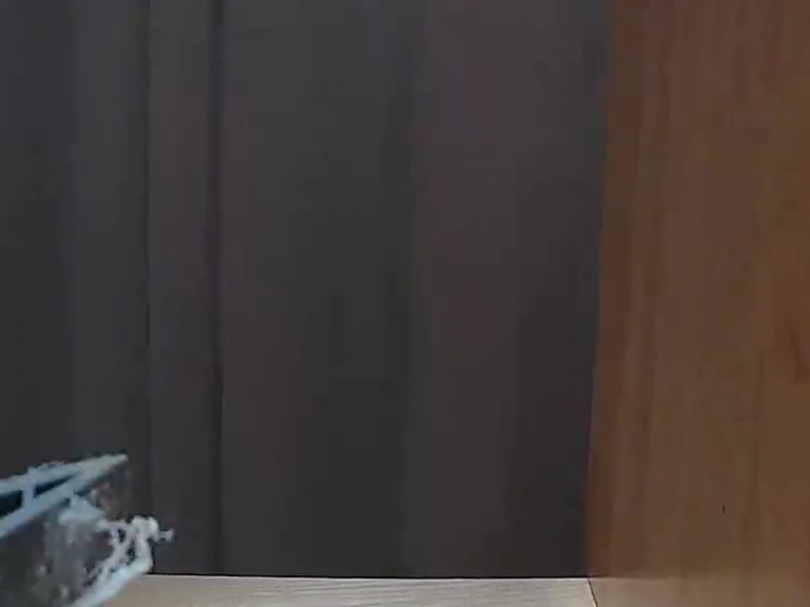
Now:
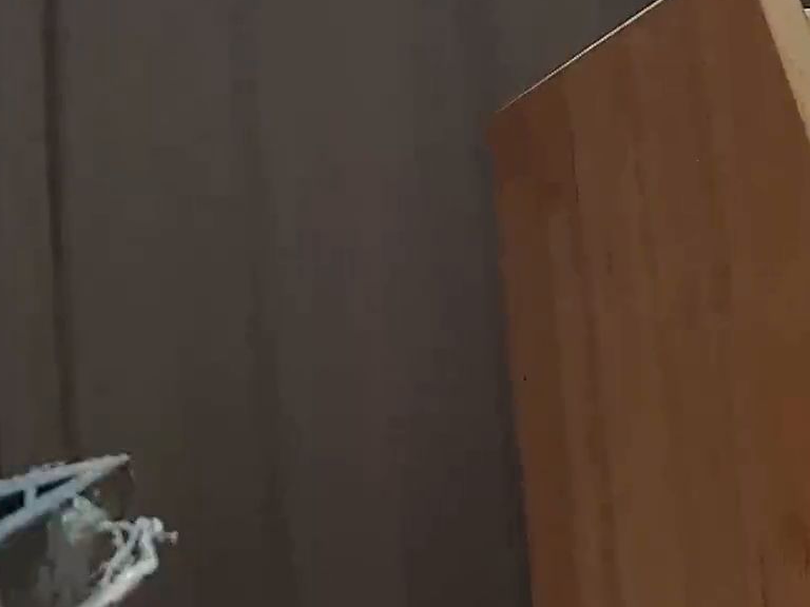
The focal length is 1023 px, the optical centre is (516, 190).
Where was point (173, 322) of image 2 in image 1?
[323, 51]
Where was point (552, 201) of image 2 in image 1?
out of view
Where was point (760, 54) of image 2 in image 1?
out of view
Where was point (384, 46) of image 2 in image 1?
out of view
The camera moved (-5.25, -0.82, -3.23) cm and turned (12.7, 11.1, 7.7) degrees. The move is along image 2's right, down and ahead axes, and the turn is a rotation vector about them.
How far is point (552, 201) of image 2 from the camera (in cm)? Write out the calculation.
In image 1: out of view, so can't triangulate
Depth ~ 48.6 cm
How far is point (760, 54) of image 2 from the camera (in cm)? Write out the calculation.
In image 1: out of view, so can't triangulate
Depth ~ 29.9 cm
